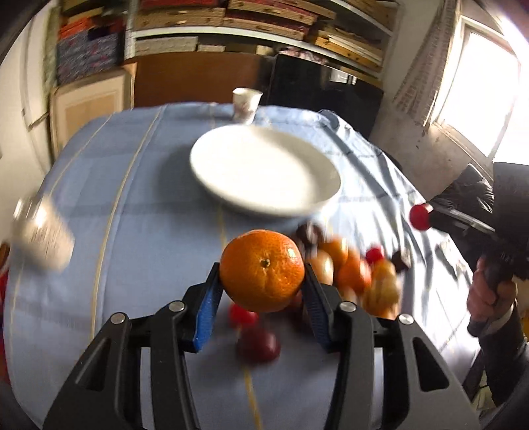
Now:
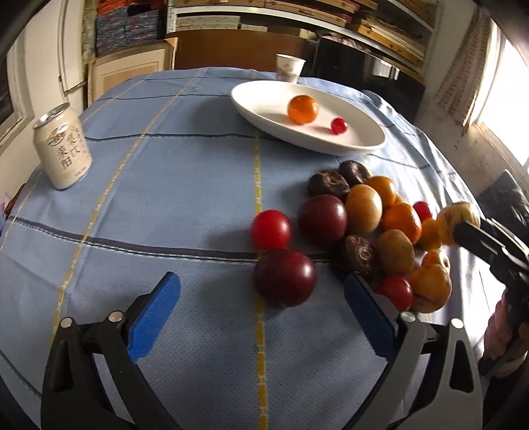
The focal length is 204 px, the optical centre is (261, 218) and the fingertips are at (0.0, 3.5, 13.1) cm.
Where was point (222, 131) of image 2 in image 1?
[187, 197]
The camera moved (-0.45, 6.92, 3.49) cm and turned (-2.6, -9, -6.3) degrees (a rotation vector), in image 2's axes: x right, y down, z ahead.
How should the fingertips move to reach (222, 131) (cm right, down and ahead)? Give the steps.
Same point in image 1: (187, 197)
Lens distortion: too large to triangulate
Depth ≈ 25.0 cm
Right of the camera ≈ -5.3 cm
Down from the camera ≈ -11.6 cm
From the fingertips = (right, down, depth) − fingertips = (-5.3, -11.6, 25.0) − (0.0, 3.5, 13.1) = (-5.3, -15.1, 11.9) cm
Would closing now pinch that exact spot? no
